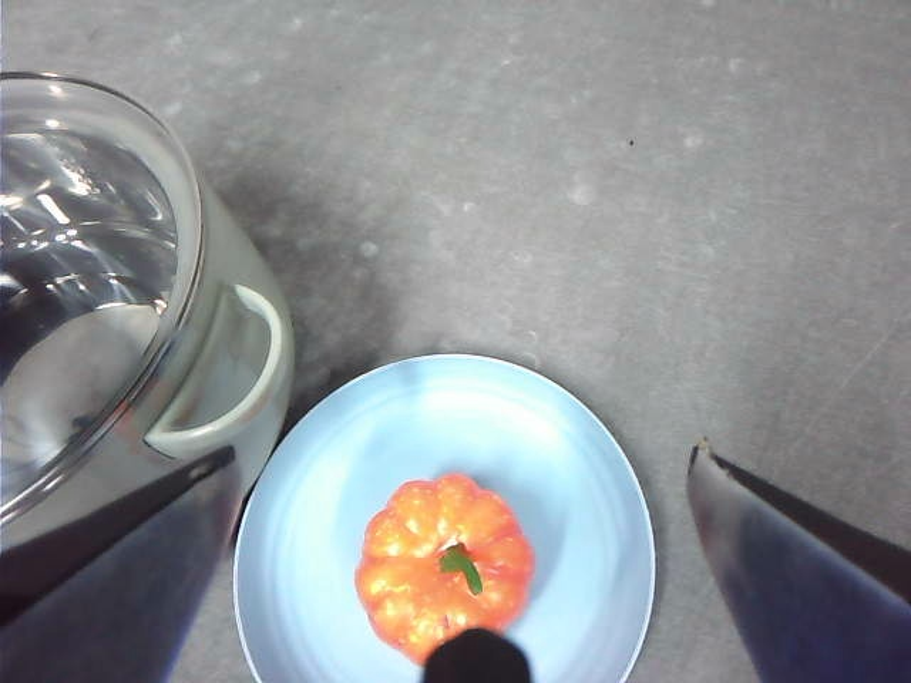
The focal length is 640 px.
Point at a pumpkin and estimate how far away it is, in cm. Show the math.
Pixel: (443, 557)
Edge pixels: (360, 598), (518, 527)
Apparent size = sqrt((518 - 360)**2 + (598 - 527)**2) = 173 px
Physical size ~ 7.4 cm
Distance = focal length * physical size / apparent size = 640 * 7.4 / 173 = 27.4 cm
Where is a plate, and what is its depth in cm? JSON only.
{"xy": [570, 456], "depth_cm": 34.2}
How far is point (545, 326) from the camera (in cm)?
38.6
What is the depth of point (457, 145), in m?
0.457
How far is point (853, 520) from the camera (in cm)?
32.3
